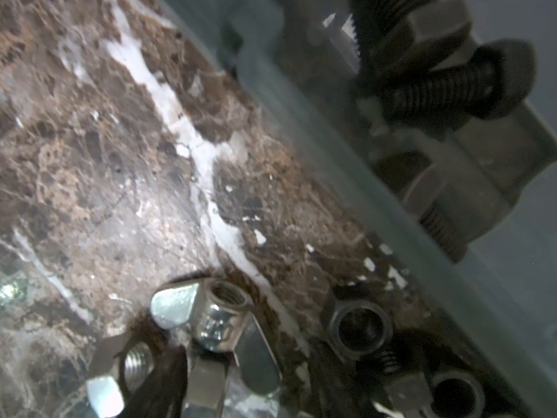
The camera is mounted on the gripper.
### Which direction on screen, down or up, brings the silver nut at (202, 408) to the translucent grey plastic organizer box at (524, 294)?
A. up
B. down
A

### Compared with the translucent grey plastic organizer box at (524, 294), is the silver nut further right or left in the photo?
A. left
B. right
A

